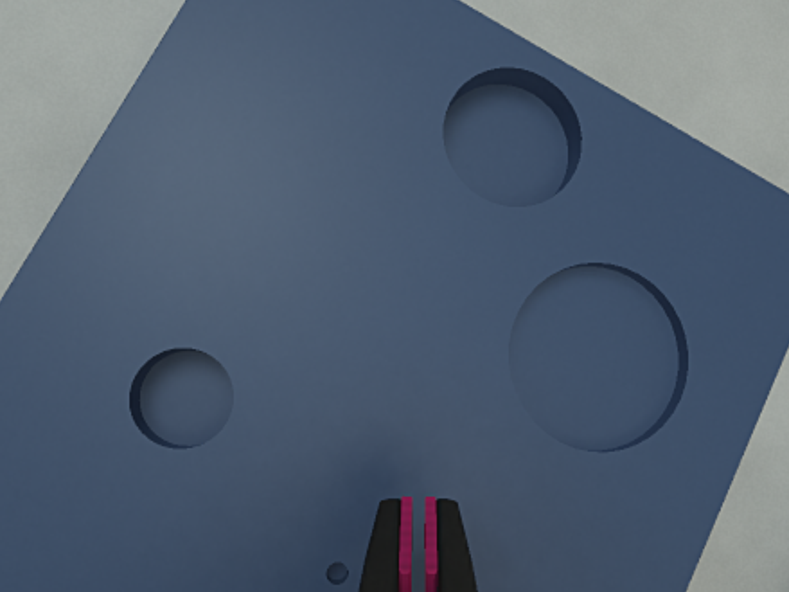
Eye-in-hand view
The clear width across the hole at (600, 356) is 45 millimeters.
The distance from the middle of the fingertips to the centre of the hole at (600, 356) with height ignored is 57 millimeters.
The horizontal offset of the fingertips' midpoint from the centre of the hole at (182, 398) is 52 millimeters.
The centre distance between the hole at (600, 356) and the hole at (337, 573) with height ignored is 78 millimeters.
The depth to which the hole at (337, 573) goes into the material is 4 millimeters.
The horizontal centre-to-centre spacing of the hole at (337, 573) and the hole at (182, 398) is 51 millimeters.
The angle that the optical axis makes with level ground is 79°.
